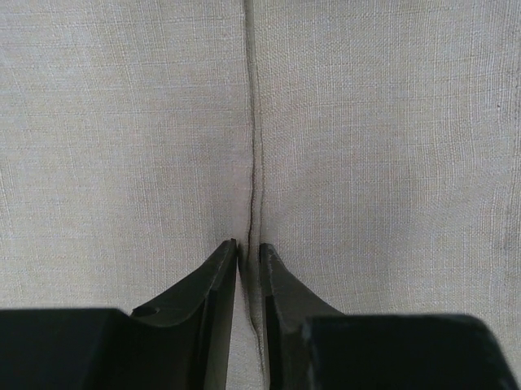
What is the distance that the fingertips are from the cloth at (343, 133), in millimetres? About 68 millimetres.
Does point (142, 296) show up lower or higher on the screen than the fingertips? Lower.
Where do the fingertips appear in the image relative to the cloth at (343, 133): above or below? Below.
